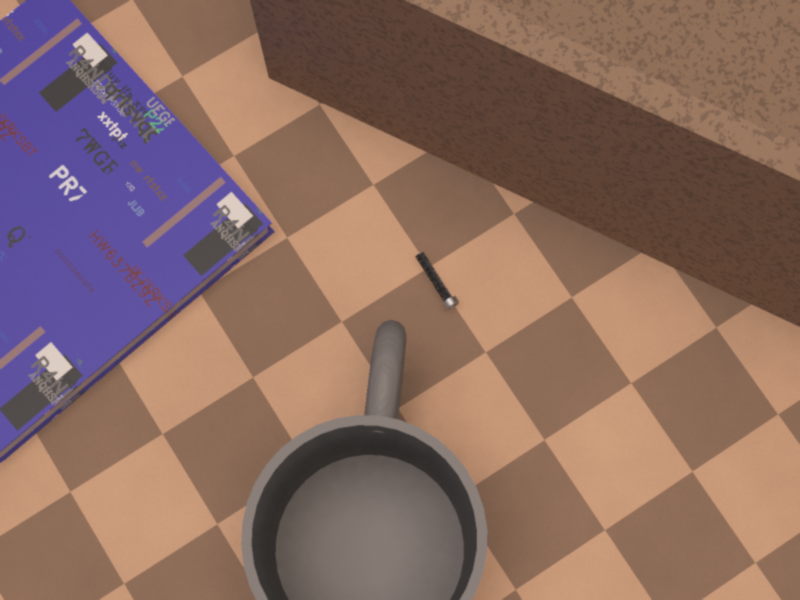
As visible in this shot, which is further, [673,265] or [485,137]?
[673,265]

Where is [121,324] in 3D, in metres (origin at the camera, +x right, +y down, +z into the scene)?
(-0.099, 0.009, 0.474)

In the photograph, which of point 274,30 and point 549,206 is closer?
point 274,30

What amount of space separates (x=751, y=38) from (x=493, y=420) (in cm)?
17.9

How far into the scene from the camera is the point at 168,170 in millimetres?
487

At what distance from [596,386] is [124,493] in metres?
0.17

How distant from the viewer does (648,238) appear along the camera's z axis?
0.48 metres

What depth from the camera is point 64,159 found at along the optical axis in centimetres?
48.8

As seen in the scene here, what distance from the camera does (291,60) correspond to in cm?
47.9

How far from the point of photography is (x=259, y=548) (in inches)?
16.12

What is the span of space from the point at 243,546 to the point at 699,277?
0.20 m

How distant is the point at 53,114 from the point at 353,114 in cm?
11.1

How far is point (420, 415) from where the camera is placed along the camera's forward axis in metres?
0.48

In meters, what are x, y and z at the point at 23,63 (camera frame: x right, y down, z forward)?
(-0.141, -0.088, 0.496)

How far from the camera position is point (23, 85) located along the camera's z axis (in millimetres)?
495

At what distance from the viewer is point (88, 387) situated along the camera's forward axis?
1.577ft
